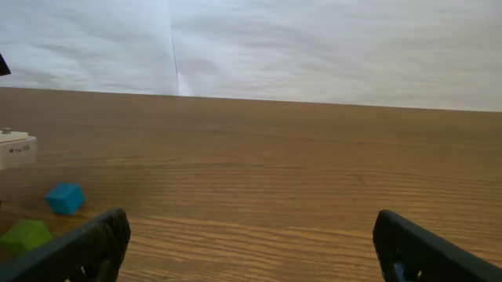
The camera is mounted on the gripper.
Estimate depth: the blue cube at (66, 198). No need to be exact.

Approximately 31 centimeters

Sideways, where's the blue cube at (66, 198) compared to the fingertips? No need to be exact.

23 centimeters left

